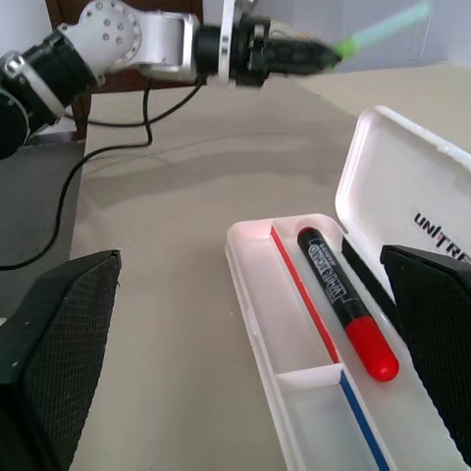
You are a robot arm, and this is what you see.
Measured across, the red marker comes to 0.018 meters.
